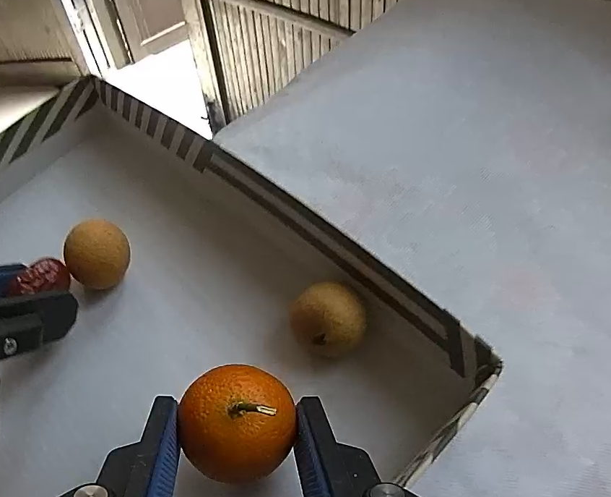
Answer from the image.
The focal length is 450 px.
Compared to the orange at <237, 422>, how much farther from the lens is pixel <456, 443>? In inches, please. Use a full sentence. -> Taking the orange at <237, 422> as the reference, pixel <456, 443> is farther away by 1.2 inches.
distance camera pixel <310, 53>
In inches, please. Use a full sentence. -> The distance between the lens and pixel <310, 53> is 31.1 inches.
Please give distance of the date at <39, 277> from the orange at <237, 422>. In inches, please. Use a full sentence. -> The vector from the date at <39, 277> to the orange at <237, 422> has a length of 3.7 inches.
Say the depth of the date at <39, 277>. In inches, please. Use a full sentence. -> From the viewpoint of this photo, the date at <39, 277> is 5.5 inches away.
is pixel <524, 259> nearer to camera compared to pixel <350, 294>
(Y/N) -> N.
What's the camera's distance to pixel <198, 334>? In inches, please. Use a full sentence. -> Measured from the camera, pixel <198, 334> is 5.9 inches away.
